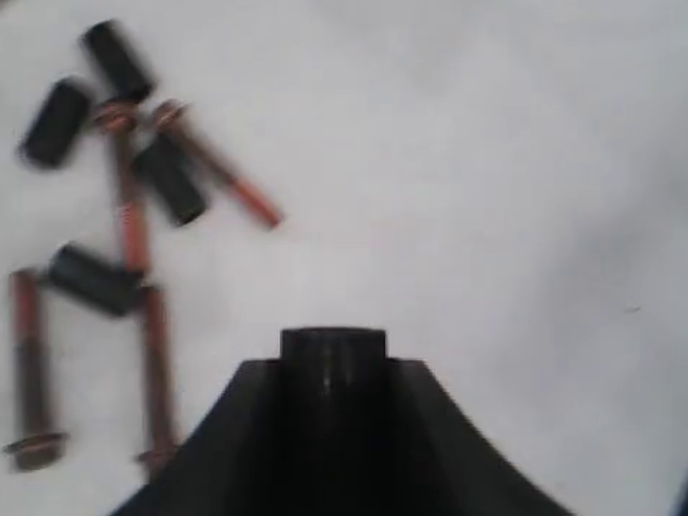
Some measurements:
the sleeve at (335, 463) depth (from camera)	10.4 centimeters.
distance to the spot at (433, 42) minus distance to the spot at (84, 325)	9.6 centimeters.
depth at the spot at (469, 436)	9.2 centimeters.
